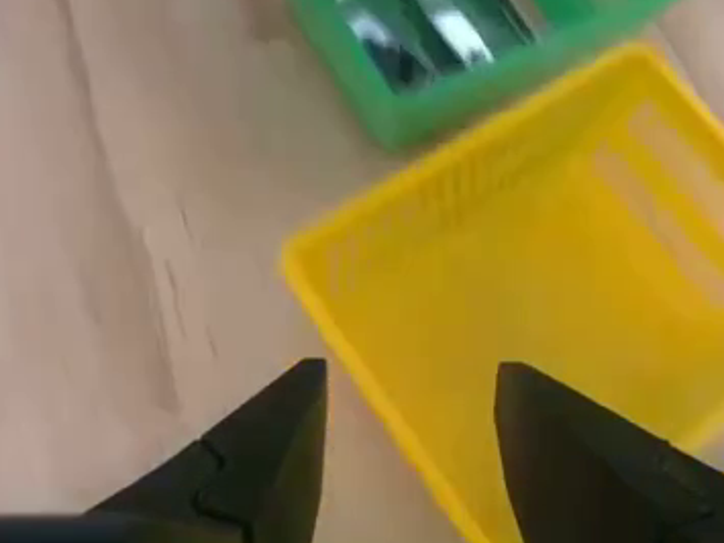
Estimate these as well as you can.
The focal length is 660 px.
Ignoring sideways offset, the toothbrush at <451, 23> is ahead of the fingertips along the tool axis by 21 cm.
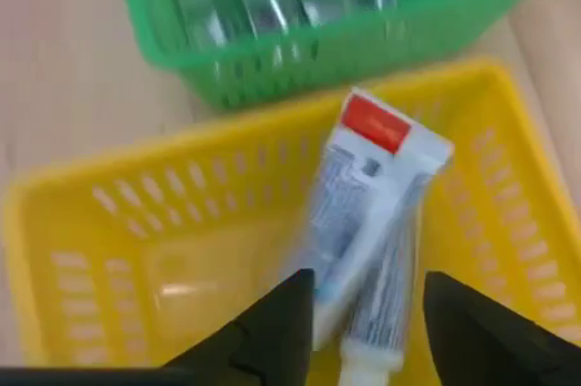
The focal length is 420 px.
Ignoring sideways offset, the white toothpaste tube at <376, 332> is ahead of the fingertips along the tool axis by 2 cm.
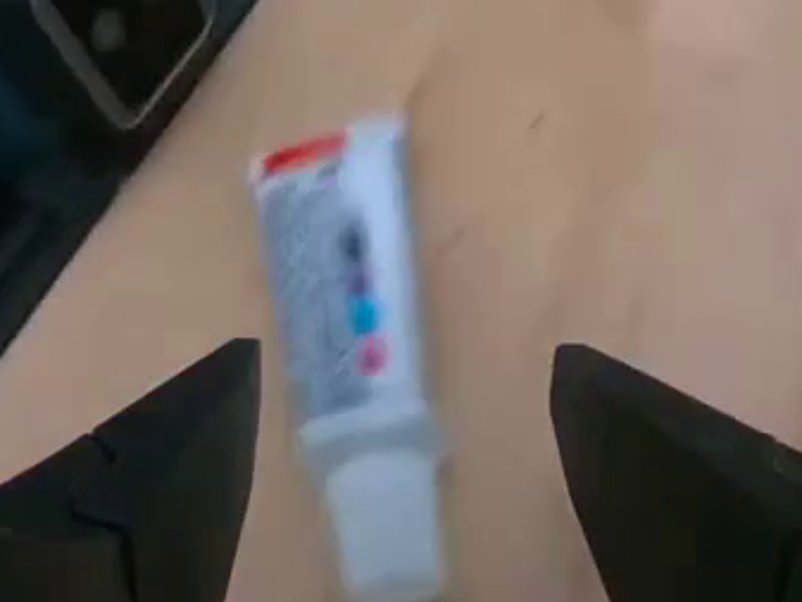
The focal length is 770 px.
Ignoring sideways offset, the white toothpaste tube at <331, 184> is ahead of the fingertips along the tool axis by 6 cm.
